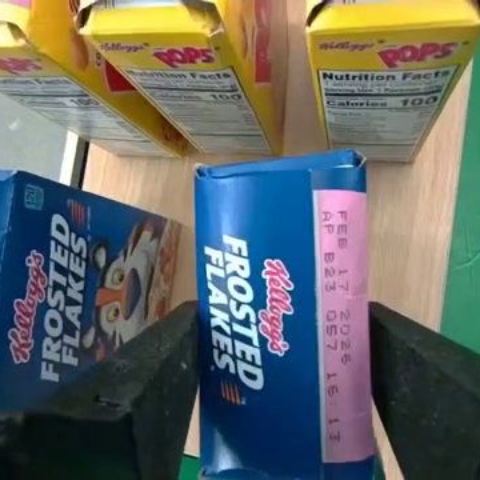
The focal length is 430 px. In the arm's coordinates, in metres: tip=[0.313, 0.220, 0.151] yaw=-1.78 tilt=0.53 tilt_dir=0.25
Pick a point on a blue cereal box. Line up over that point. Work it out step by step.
Blue cereal box: pixel (279, 207)
Spot straight below the gripper: (282, 319)
Gap right in the picture: about 0.004 m
Gap up in the picture: about 0.024 m
Picture right, in the arm's axes = (cos(yaw), sin(yaw)) = (cos(-1.78), sin(-1.78)) = (-0.208, -0.978)
Picture up, in the arm's axes = (-sin(yaw), cos(yaw)) = (0.978, -0.208)
Move = gap right * picture right + gap up * picture up = 0.004 * (-0.208, -0.978) + 0.024 * (0.978, -0.208) = (0.023, -0.009) m
Goal = tip + move = (0.313, 0.220) + (0.023, -0.009) = (0.336, 0.211) m
Length of the move = sqrt(0.023^2 + (-0.009)^2) = 0.025 m
Lined up already (within 0.02 m)? 0.025 >= 0.02, so no
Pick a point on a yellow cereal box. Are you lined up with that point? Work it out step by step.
Yellow cereal box: pixel (192, 48)
Spot straight below the gripper: (282, 319)
Gap right in the picture: about -0.021 m
Gap up in the picture: about 0.071 m
Picture right, in the arm's axes = (cos(yaw), sin(yaw)) = (cos(-1.78), sin(-1.78)) = (-0.208, -0.978)
Picture up, in the arm's axes = (-sin(yaw), cos(yaw)) = (0.978, -0.208)
Move = gap right * picture right + gap up * picture up = -0.021 * (-0.208, -0.978) + 0.071 * (0.978, -0.208) = (0.074, 0.006) m
Goal = tip + move = (0.313, 0.220) + (0.074, 0.006) = (0.387, 0.226) m
Length of the move = sqrt(0.074^2 + 0.006^2) = 0.074 m
Lined up (within 0.02 m)? 0.074 >= 0.02, so no
